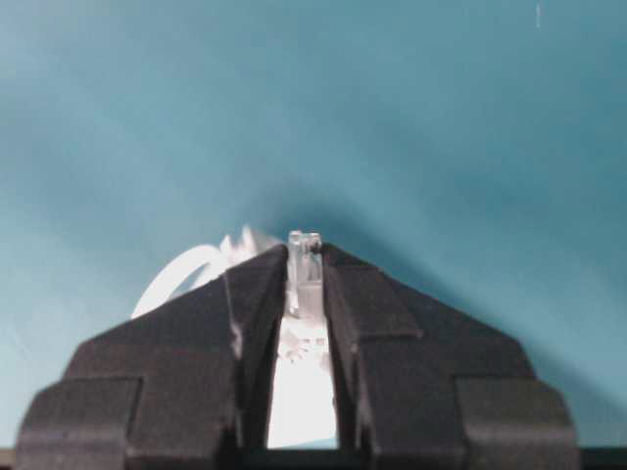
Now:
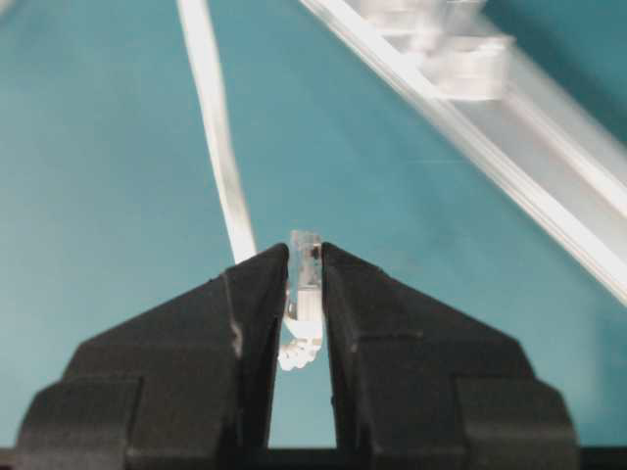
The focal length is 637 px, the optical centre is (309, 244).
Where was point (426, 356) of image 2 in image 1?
on the gripper
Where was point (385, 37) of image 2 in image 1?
out of view
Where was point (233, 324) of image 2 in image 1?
on the gripper
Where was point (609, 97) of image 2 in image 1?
out of view
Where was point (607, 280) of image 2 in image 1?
out of view
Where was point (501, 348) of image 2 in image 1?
on the gripper
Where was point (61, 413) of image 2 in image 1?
on the gripper
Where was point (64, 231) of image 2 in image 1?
out of view
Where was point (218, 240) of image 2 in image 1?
out of view
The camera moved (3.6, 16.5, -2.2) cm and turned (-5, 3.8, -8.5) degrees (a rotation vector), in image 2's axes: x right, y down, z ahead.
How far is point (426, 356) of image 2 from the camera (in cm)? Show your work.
In image 1: it moves with the camera, so can't triangulate
Estimated depth ≈ 8.1 cm
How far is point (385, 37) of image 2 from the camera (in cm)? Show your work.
In image 1: out of view, so can't triangulate
Estimated depth ≈ 21.6 cm
